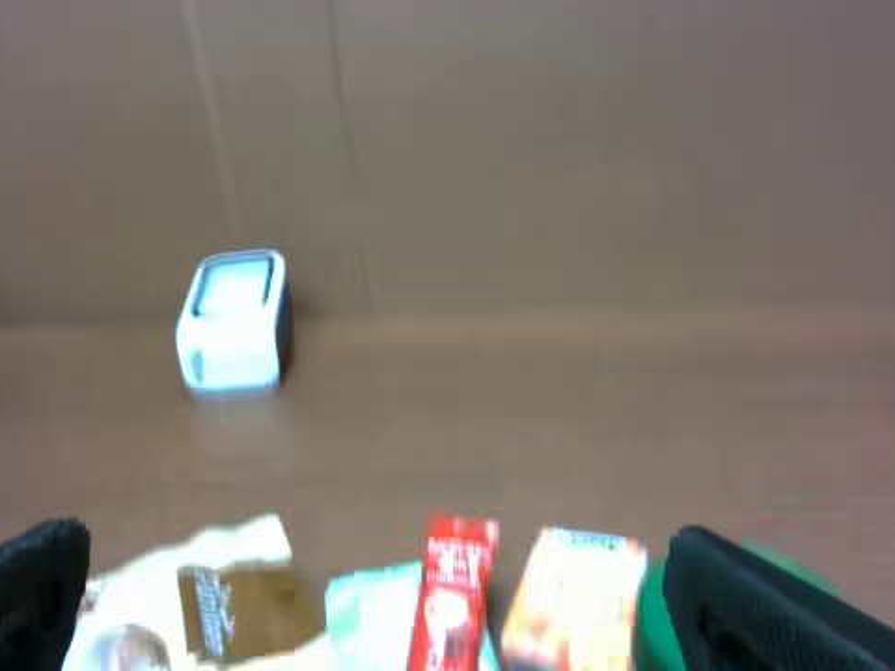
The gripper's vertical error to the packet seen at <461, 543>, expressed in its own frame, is 140 millimeters down.
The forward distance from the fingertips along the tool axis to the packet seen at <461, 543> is 149 millimeters.
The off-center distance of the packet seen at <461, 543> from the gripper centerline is 39 millimeters to the right.
